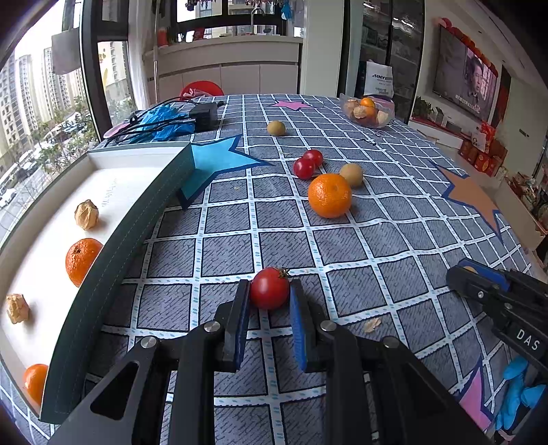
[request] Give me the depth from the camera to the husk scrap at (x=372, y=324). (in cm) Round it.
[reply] 11
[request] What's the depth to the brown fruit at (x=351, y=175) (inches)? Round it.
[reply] 8
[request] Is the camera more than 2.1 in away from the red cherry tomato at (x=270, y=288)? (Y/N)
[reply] Y
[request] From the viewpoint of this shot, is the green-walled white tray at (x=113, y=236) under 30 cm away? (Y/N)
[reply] Y
